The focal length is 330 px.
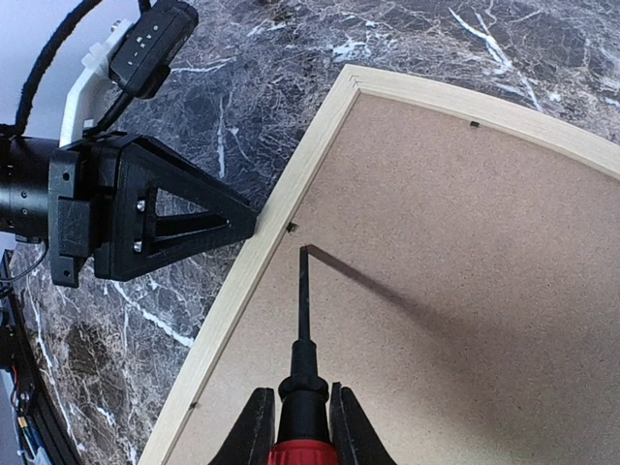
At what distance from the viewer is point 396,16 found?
0.226 meters

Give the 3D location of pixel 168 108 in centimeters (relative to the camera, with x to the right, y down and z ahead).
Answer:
(-13.8, -12.8, 30.8)

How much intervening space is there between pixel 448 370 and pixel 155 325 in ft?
0.677

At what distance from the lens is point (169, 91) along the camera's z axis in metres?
0.320

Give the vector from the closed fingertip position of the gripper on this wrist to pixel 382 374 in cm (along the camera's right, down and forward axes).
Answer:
(3.8, 1.5, 5.0)

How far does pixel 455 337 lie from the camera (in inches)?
5.32

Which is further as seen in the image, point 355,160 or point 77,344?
point 77,344

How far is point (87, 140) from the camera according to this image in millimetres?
135

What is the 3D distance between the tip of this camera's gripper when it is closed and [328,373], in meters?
0.064

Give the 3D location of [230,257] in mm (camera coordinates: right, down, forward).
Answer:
(-49, 16, 223)

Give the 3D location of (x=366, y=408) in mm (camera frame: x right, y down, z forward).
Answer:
(31, 84, 142)

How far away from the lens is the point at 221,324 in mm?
181

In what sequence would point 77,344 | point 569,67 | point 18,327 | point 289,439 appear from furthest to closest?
point 18,327
point 77,344
point 569,67
point 289,439

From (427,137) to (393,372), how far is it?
4.84 inches

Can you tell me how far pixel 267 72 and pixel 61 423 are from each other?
1.381 ft

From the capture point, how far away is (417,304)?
0.147m

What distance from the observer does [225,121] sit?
0.867 feet

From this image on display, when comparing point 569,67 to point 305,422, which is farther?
point 569,67

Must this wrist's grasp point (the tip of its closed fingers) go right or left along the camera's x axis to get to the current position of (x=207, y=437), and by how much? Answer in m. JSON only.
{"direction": "left", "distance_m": 0.057}

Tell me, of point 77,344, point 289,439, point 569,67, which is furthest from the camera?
point 77,344

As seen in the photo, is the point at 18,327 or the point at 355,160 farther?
the point at 18,327

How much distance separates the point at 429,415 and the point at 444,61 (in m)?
0.219

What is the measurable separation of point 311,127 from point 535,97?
0.489ft

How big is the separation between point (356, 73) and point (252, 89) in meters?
0.103

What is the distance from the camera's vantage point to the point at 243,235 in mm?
184

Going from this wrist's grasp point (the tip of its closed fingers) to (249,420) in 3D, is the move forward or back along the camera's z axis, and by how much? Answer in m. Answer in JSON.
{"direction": "back", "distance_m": 0.026}

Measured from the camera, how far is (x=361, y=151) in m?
0.181
